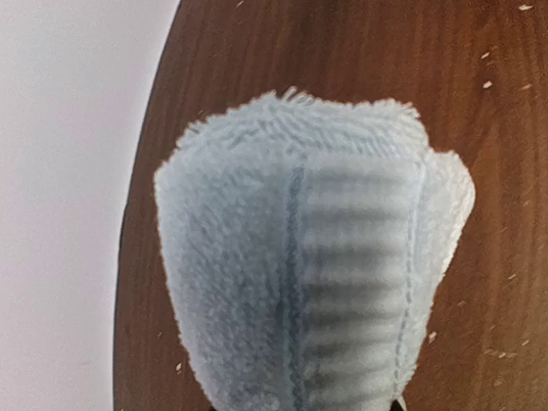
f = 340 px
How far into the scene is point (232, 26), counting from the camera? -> 13.8 in
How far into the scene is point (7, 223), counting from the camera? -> 14.2 in
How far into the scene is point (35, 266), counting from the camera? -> 15.5 in
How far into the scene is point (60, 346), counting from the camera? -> 16.7 in
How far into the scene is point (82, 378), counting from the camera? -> 17.8 in
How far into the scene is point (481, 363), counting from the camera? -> 6.3 in
